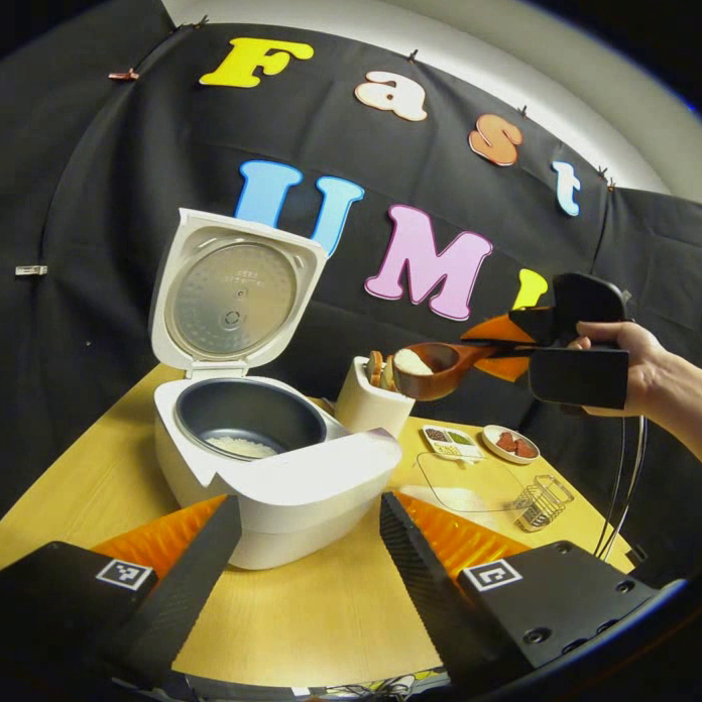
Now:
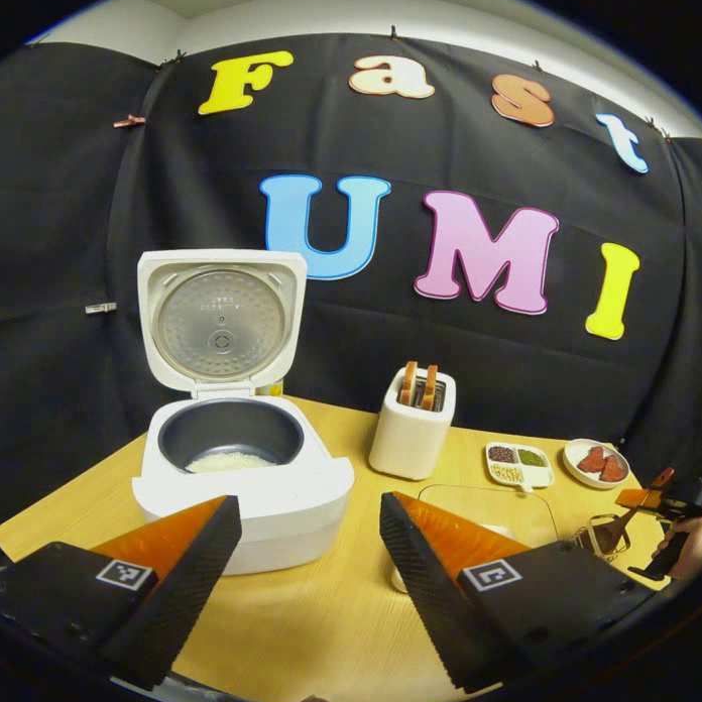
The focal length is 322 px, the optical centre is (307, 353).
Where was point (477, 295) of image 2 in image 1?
[416, 299]
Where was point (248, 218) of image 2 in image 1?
[220, 197]
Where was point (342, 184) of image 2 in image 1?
[321, 182]
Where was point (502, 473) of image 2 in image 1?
[443, 449]
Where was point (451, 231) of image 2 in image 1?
[405, 242]
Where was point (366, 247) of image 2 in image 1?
[330, 244]
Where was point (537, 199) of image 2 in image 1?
[478, 225]
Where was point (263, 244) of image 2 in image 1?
hidden
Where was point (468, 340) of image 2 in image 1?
[401, 337]
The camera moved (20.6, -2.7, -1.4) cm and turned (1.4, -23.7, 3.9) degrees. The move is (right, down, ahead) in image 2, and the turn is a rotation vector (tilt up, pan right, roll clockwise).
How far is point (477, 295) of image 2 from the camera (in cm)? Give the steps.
Match in image 1: (416, 299)
Lens distortion: too large to triangulate
Estimated depth ≈ 67.0 cm
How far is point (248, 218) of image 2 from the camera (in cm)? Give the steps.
Match in image 1: (220, 197)
Lens distortion: too large to triangulate
Estimated depth ≈ 77.2 cm
